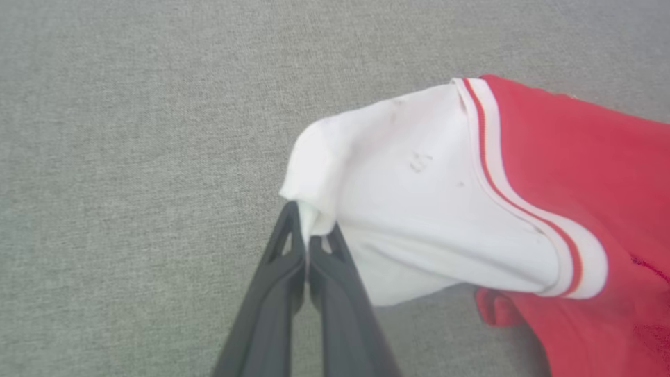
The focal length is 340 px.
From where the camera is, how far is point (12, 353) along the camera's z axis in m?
0.13

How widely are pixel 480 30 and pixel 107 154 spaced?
0.25 meters

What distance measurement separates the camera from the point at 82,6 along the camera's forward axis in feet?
0.73

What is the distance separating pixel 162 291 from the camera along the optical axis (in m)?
0.15

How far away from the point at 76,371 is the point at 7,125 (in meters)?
0.14

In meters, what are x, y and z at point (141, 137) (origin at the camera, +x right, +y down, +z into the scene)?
(-0.105, -0.028, 0.178)

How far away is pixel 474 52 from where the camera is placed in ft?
0.73

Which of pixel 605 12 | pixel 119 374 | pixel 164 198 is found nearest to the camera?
pixel 119 374

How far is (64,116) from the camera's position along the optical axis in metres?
0.18

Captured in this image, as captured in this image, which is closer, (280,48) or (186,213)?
(186,213)

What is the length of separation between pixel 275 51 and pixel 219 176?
93 mm

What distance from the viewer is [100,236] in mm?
156

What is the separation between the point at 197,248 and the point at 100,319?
0.165 feet

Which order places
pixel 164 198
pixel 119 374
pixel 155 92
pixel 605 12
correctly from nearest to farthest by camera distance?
pixel 119 374
pixel 164 198
pixel 155 92
pixel 605 12

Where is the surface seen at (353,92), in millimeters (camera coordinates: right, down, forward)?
(10, -57, 202)

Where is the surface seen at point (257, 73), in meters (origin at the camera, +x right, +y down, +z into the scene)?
(-0.047, -0.070, 0.203)

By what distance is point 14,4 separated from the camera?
221 millimetres

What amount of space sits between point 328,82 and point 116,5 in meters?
0.16

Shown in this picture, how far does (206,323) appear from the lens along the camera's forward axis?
14.6 cm

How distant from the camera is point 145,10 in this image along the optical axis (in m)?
0.22

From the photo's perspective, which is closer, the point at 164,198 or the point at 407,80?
the point at 164,198

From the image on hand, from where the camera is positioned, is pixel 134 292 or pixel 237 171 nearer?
pixel 134 292

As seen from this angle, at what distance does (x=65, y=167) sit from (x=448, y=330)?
20.6 centimetres
